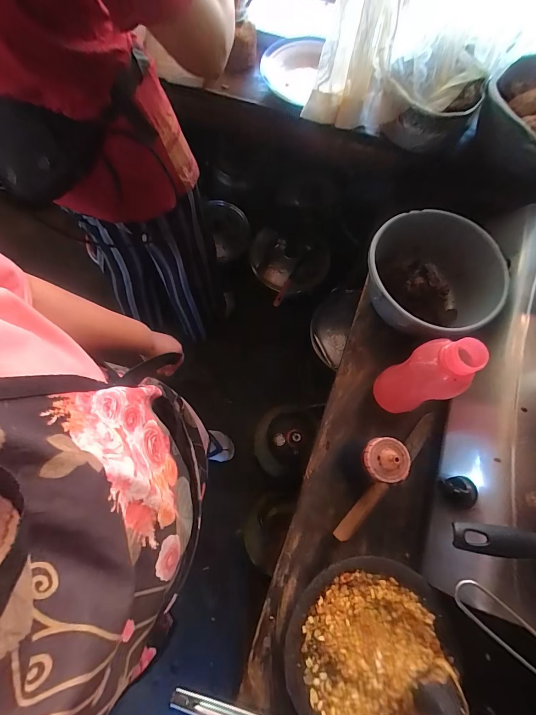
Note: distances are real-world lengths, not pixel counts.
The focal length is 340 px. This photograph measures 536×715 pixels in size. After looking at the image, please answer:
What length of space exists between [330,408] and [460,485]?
0.233 m

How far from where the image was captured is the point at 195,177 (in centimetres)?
69.1

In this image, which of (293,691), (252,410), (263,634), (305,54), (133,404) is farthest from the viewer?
(252,410)

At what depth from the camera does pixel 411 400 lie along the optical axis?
525mm

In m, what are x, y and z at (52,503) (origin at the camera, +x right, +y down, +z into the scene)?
(-0.120, 0.081, 0.187)

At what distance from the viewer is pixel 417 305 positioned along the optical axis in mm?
625

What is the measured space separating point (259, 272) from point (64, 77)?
976 millimetres

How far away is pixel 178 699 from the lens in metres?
0.466

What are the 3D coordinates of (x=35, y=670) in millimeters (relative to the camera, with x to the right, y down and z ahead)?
(-108, 145, 156)

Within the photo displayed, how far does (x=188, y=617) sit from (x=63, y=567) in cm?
121.6

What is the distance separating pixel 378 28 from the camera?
56.2 cm

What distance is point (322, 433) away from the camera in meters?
0.602

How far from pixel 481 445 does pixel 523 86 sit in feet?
2.168

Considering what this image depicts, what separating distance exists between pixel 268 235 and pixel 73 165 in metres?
0.885

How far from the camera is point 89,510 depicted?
0.662 feet

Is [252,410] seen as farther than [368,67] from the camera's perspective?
Yes

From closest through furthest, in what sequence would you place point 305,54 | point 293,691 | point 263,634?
point 293,691, point 263,634, point 305,54

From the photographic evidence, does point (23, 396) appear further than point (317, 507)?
No

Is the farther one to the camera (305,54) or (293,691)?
(305,54)

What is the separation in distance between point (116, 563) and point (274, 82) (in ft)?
2.794

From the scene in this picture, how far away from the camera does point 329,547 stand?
1.822ft

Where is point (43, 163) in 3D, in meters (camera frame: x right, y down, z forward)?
(-0.361, -0.313, 0.542)

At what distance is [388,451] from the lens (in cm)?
46.5
